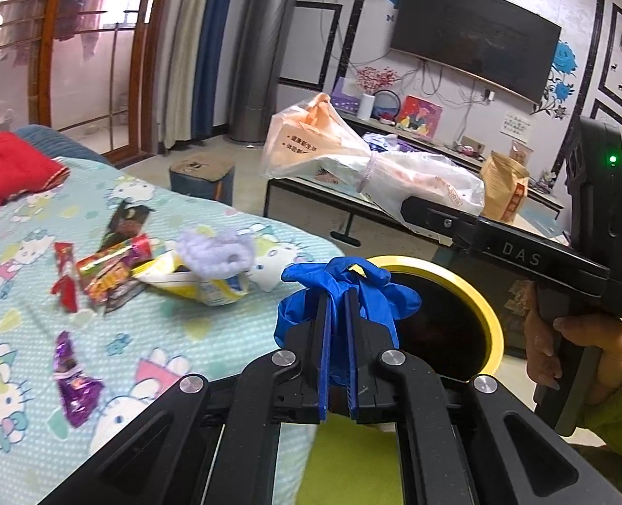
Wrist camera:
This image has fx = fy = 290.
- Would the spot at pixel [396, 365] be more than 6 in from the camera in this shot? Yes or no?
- no
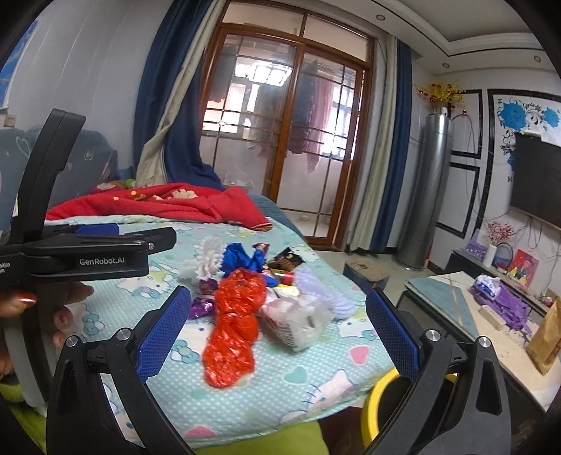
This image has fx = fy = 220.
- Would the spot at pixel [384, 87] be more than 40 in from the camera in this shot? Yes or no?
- yes
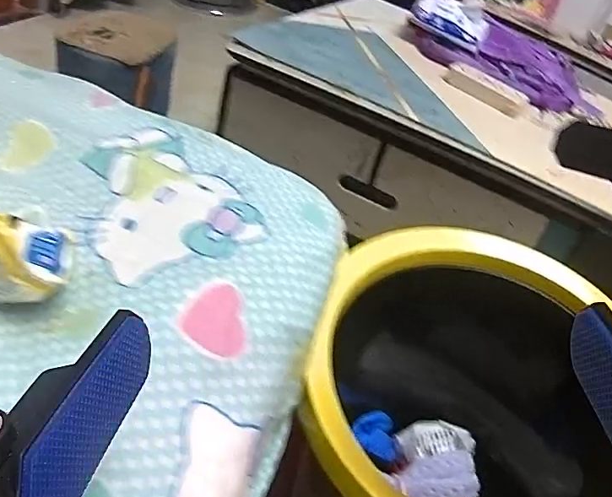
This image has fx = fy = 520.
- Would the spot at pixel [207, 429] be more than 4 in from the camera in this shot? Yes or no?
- yes
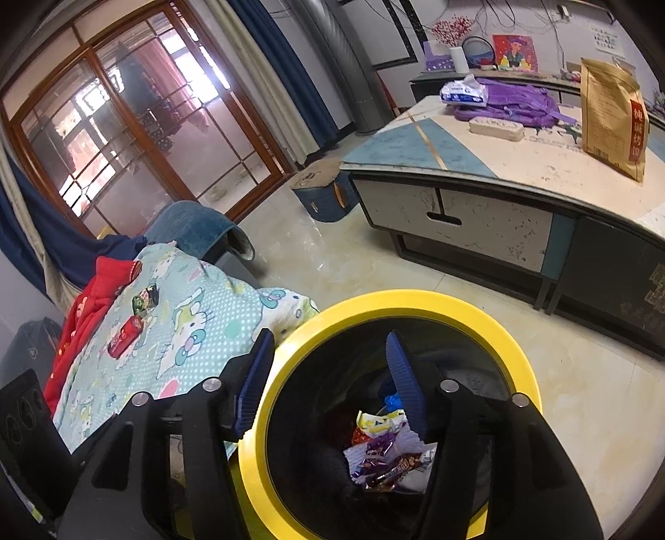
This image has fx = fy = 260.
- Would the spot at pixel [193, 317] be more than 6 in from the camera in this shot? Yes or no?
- yes
